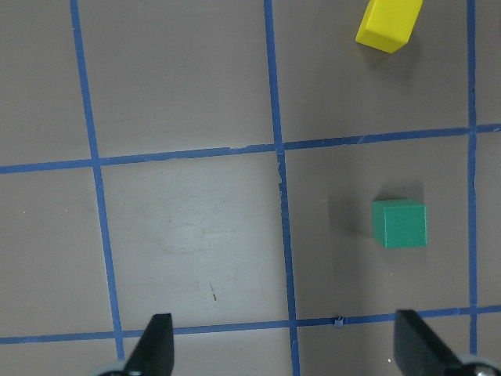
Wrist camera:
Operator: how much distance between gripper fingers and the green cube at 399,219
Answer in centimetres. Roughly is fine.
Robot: 30
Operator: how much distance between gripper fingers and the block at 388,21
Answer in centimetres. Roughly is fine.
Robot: 36
